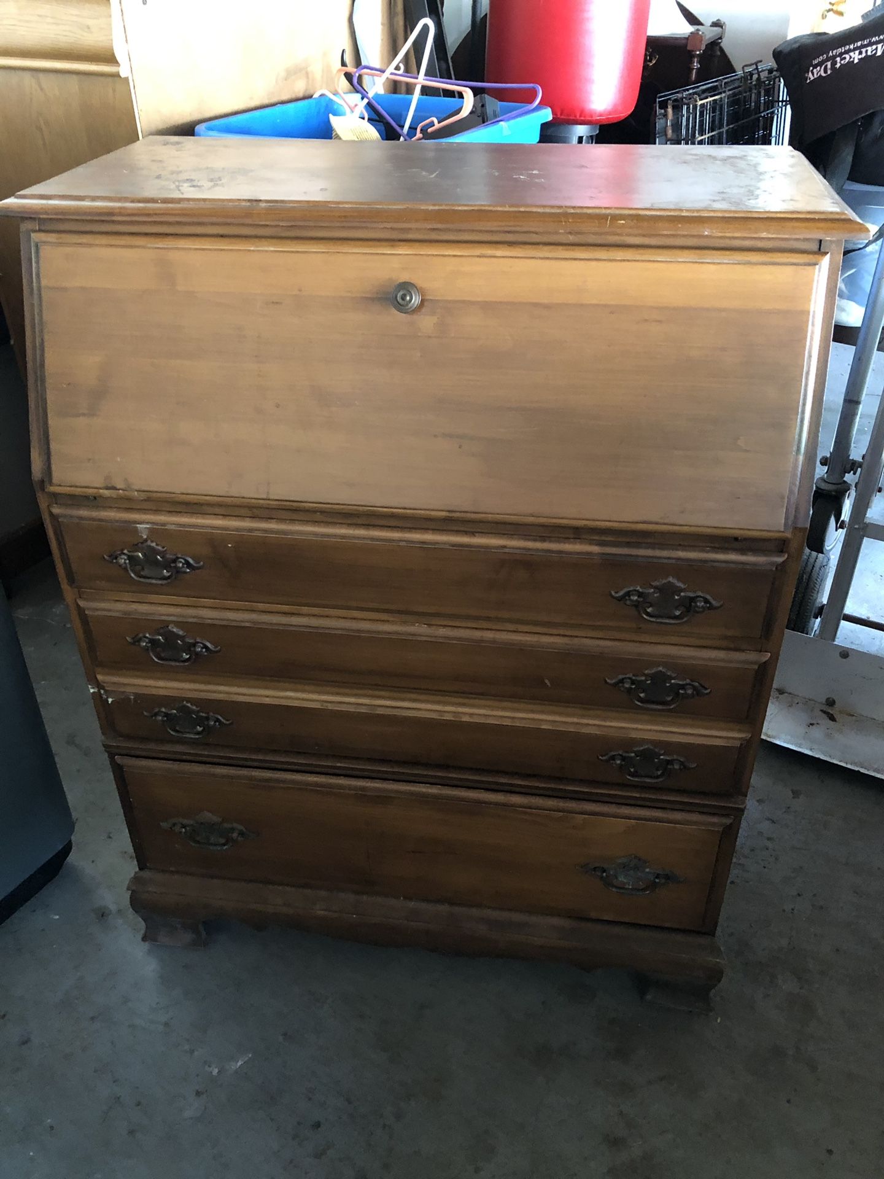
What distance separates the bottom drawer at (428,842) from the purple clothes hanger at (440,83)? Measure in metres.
1.112 metres

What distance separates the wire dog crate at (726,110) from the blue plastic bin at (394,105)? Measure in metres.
1.010 metres

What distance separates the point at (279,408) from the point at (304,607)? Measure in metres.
0.226 metres

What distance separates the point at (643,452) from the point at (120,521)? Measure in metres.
0.561 metres

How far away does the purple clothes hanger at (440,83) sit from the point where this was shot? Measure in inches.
71.0 inches

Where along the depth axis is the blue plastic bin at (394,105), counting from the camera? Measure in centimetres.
187.5 centimetres

